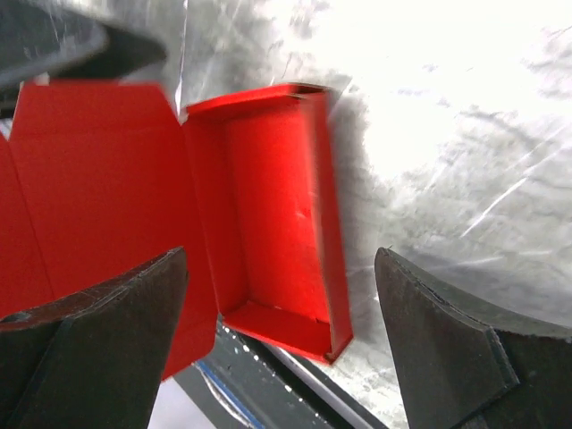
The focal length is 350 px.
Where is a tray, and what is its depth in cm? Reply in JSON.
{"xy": [268, 223], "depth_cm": 20.2}
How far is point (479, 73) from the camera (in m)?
0.12
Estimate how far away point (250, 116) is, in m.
0.19
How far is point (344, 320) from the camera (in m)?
0.18
